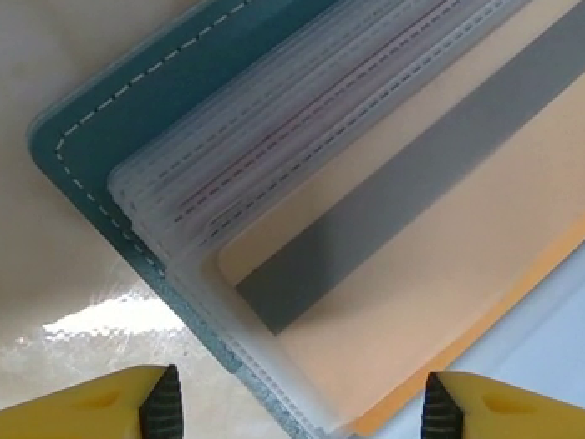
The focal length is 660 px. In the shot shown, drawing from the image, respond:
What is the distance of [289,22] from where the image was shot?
98 millimetres

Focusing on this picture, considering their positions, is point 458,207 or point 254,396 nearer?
point 458,207

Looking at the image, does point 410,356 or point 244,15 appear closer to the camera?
point 244,15

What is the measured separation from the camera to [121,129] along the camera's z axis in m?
0.09

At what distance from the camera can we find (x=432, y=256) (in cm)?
11.1

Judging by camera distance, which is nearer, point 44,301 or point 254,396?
point 44,301

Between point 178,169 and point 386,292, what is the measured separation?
4.1 cm

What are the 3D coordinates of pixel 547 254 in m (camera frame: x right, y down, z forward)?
(0.049, 0.007, 0.126)

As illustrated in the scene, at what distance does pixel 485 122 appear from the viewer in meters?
0.10

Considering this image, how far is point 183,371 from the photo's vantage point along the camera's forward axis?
0.404 feet

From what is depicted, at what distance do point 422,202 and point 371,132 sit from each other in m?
0.02

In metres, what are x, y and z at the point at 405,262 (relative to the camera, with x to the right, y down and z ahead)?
(0.019, 0.007, 0.109)

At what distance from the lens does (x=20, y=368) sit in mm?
111

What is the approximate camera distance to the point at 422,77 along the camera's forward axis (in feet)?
0.32

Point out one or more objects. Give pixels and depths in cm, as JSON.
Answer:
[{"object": "orange credit card", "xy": [477, 239], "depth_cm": 11.4}]

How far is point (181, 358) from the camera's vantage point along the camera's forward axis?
12.2 centimetres
